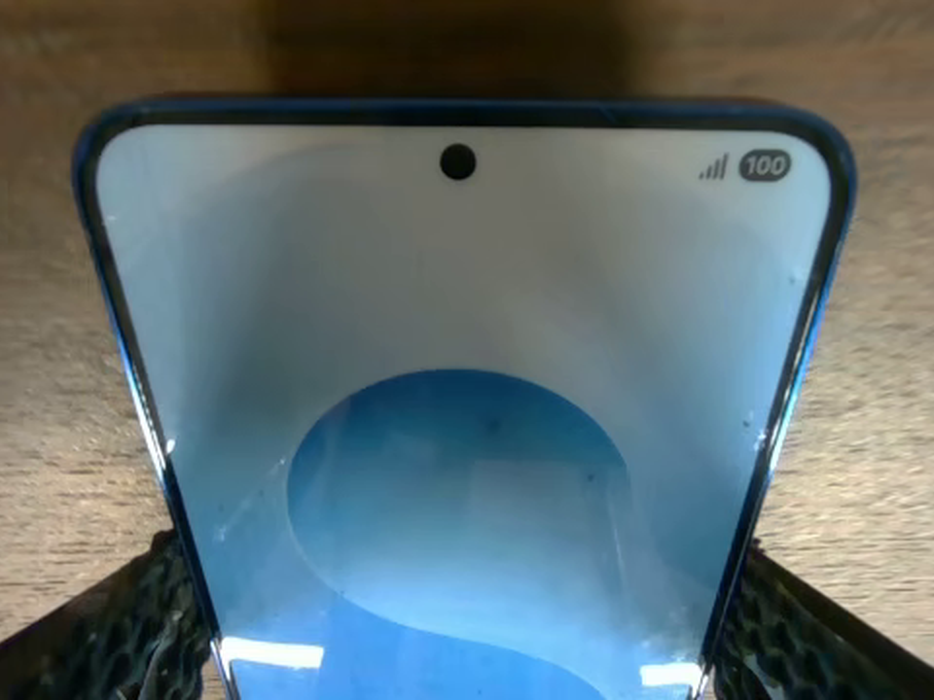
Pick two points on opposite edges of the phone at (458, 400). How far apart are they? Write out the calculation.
Physical size ≈ 7.7 cm
Endpoints: (134, 397), (790, 404)
Size in the image = sqrt((790 - 134)^2 + (404 - 397)^2) = 656 px
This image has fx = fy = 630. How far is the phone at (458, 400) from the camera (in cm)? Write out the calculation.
Depth = focal length * physical size / size in the image = 630 * 7.7 / 656 = 7.4 cm
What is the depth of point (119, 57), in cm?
8.0
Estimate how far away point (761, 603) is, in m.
0.081
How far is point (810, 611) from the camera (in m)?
0.071
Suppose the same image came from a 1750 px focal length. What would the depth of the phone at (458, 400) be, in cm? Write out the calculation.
Depth = focal length * physical size / size in the image = 1750 * 7.7 / 656 = 20.5 cm
